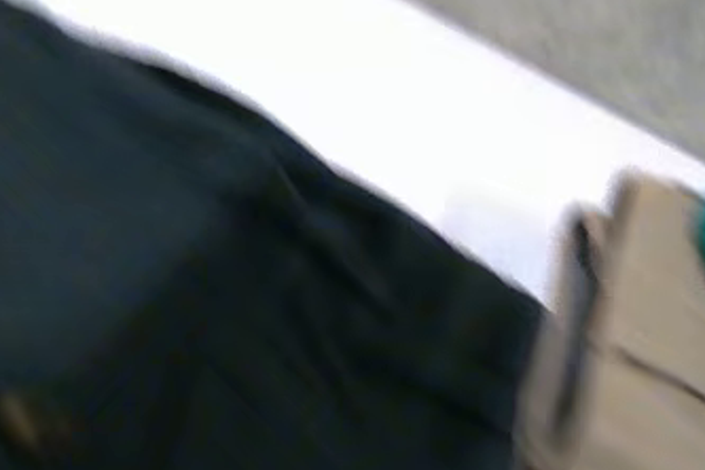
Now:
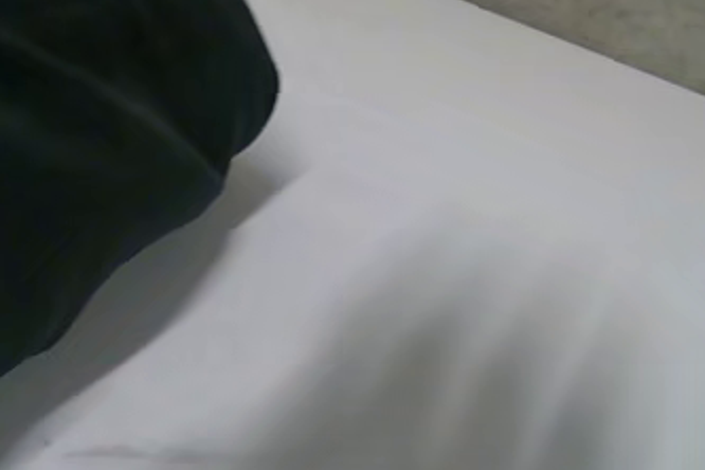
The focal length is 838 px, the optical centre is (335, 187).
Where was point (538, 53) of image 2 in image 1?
out of view
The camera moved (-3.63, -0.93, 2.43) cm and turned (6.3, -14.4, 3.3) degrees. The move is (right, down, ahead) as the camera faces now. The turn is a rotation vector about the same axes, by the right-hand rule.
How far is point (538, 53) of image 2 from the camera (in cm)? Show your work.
Same point in image 1: out of view, so can't triangulate
Depth ≈ 58.7 cm
